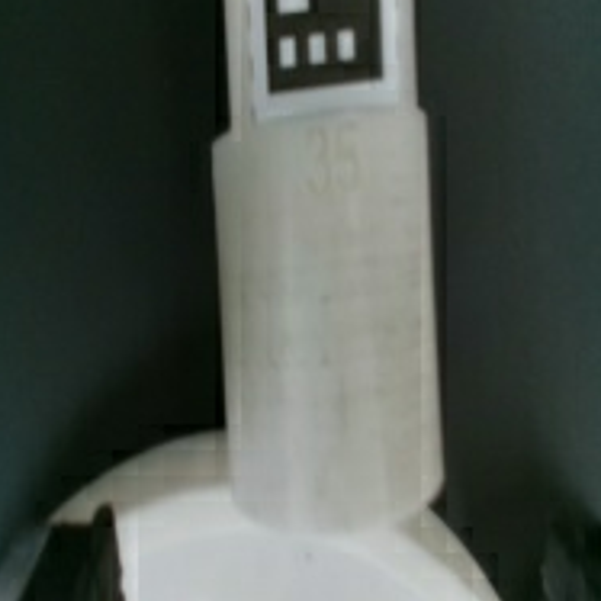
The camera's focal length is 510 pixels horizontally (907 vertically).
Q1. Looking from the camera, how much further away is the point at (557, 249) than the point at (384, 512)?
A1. 4.5 centimeters.

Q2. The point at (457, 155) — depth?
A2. 12.3 centimeters.

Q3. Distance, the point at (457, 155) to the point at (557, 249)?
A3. 2.9 centimeters.

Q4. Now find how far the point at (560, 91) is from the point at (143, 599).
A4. 12.3 centimeters.

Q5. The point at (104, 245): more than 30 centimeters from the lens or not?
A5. No.

